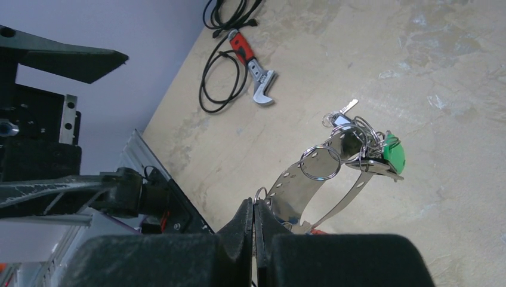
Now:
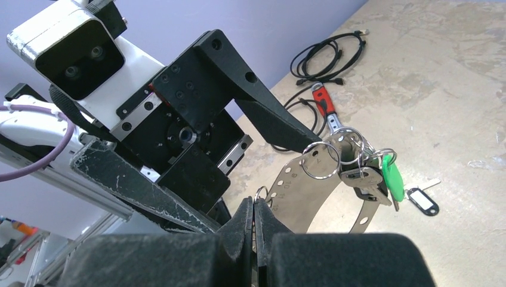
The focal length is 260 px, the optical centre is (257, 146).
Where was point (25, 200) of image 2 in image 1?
out of view
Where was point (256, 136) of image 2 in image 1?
[188, 104]
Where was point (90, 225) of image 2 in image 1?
[58, 241]
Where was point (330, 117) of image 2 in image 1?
[250, 64]
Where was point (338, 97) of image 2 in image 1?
[255, 40]
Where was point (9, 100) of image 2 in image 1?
out of view
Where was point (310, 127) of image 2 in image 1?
[234, 80]
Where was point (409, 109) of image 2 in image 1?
[321, 34]
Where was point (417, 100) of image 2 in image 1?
[327, 23]
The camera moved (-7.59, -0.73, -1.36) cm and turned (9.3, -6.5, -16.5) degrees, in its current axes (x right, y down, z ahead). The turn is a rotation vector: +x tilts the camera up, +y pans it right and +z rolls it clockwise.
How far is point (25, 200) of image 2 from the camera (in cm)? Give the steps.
Match in image 1: out of view, so can't triangulate
Depth by eye ≈ 86.7 cm
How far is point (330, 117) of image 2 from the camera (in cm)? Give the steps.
Match in image 1: (250, 64)
Lens distortion: small
With the camera's turn undone = (250, 64) rotated by (-9.3, 6.5, 16.5) degrees = (296, 113)
Disparity in x = 296 − 330 = -34 px
Pixels from centre = 296 − 257 = 39 px
Depth = (focal length × move right − pixels from centre × move ahead) / disparity = (260 × (-7.59) − 39 × (-1.36)) / (-34) = (-1973.4 − (-53.04)) / (-34) = -1920.36 / (-34) = 56.5 cm
